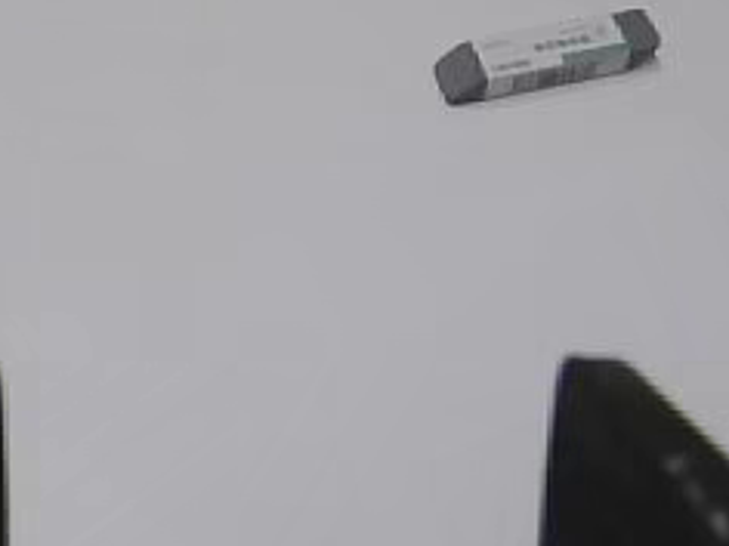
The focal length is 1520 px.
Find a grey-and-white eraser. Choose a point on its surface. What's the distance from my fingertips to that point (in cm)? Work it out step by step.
Where the fingertips would meet: at (268, 460), depth ≈ 12.0 cm
Grey-and-white eraser: at (585, 50), depth ≈ 43.8 cm
Ahead = object depth - fingertip depth = 43.8 - 12.0 = 31.8 cm
Right of the fingertips ≈ 9.7 cm
Down from the fingertips ≈ -3.5 cm
Distance = √(ahead² + right² + down²) = √(31.8² + 9.7² + (-3.5)²) = 33.4 cm
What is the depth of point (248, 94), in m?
0.437
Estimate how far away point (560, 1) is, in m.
0.462
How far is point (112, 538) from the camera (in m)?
0.352
